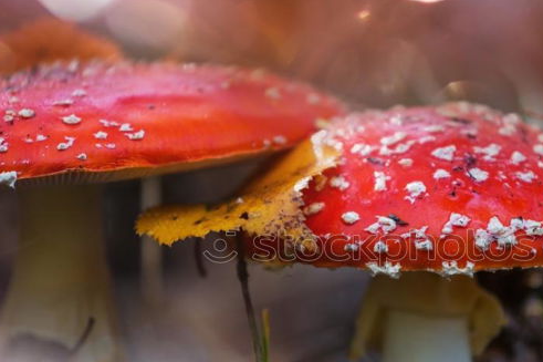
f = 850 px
[request] Which sits closer to the camera, the mushroom stem @ (60, 278) or the fly agaric mushroom @ (434, 231), in this frame?
[reply] the fly agaric mushroom
[request] Does the gap between the lens and the thin twig @ (258, 352) exceed 20 in? Return a boolean.
[reply] false
[request] At what distance from the camera does the yellow leaf @ (249, 208) appear?
[reply] about 8.1 in
[request] distance camera the spot at (77, 208)
[reply] about 10.3 in
[request] Range to the spot at (177, 102)?
[reply] about 8.6 in
